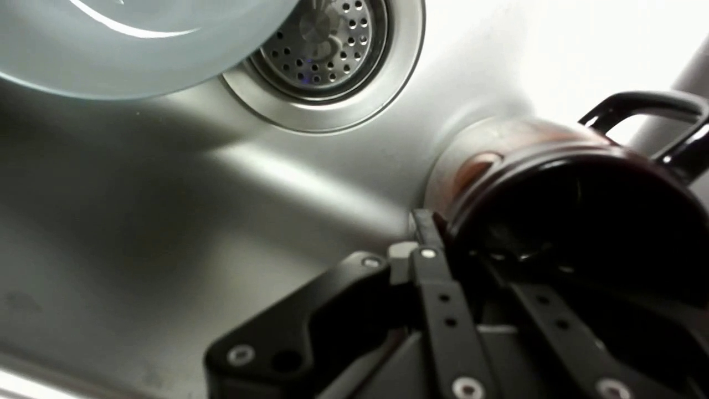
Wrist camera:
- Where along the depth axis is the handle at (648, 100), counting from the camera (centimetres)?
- 22.3 centimetres
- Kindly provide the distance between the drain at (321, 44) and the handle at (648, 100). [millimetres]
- 182 millimetres
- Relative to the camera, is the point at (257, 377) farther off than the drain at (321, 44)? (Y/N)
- N
